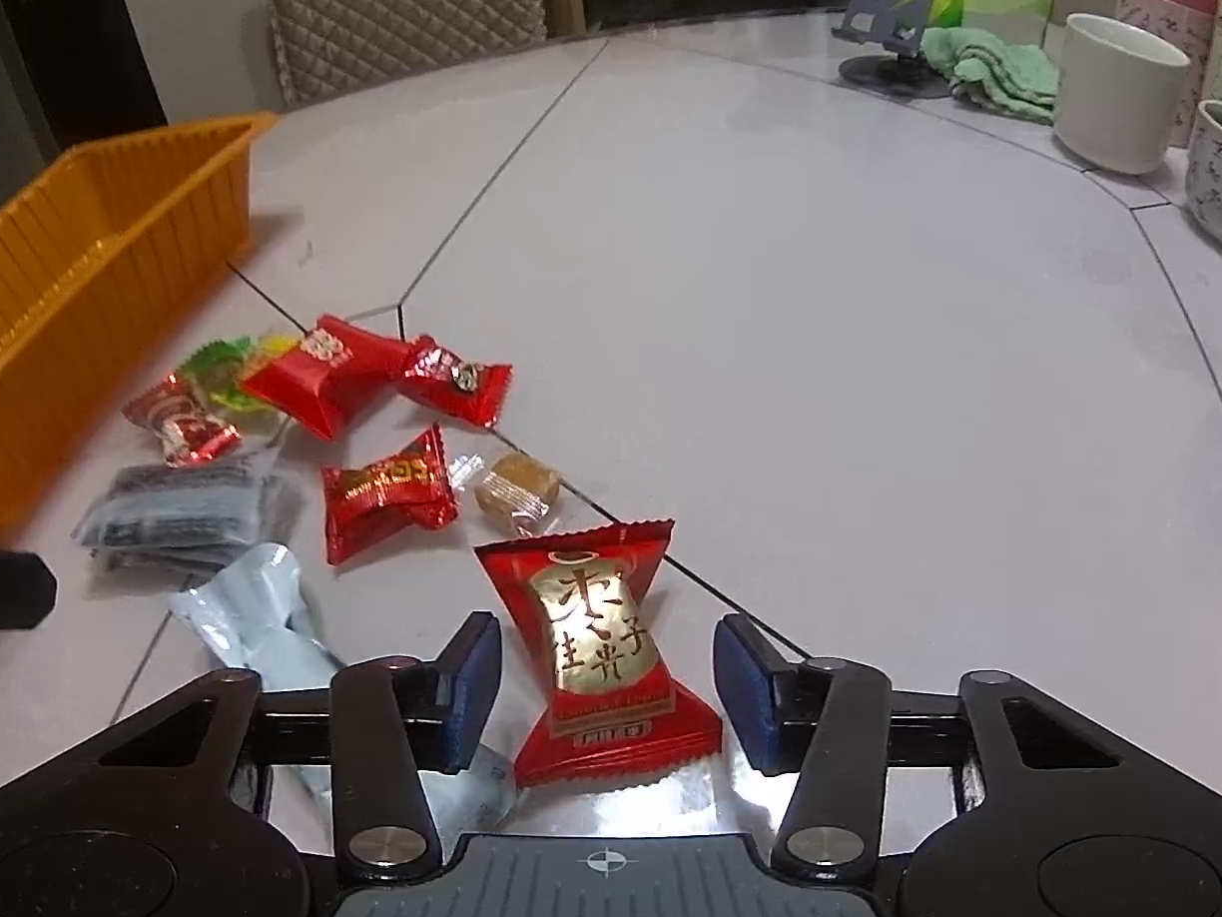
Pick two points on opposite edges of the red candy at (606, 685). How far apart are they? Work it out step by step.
Physical size ≈ 6.1 cm
Endpoints: (579, 533), (622, 773)
Apparent size = sqrt((622 - 579)^2 + (773 - 533)^2) = 244 px
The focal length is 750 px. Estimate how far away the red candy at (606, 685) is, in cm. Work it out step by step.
Distance = focal length * physical size / apparent size = 750 * 6.1 / 244 = 18.8 cm
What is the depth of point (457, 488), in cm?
23.7
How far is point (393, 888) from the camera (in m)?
0.052
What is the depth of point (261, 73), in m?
1.189
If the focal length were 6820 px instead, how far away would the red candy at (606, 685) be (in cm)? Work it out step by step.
Distance = focal length * physical size / apparent size = 6820 * 6.1 / 244 = 170.5 cm
